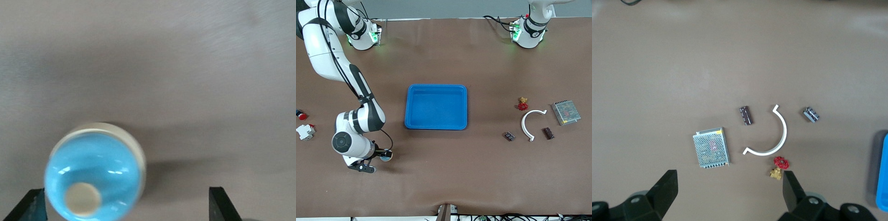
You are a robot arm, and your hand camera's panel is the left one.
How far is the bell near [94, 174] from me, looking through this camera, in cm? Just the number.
16.0

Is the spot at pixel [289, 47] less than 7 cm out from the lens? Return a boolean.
False

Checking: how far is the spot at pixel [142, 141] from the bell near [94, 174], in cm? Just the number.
4.3

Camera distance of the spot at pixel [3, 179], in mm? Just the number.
201

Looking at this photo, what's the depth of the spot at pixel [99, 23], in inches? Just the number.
6.8

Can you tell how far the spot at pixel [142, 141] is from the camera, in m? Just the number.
0.191

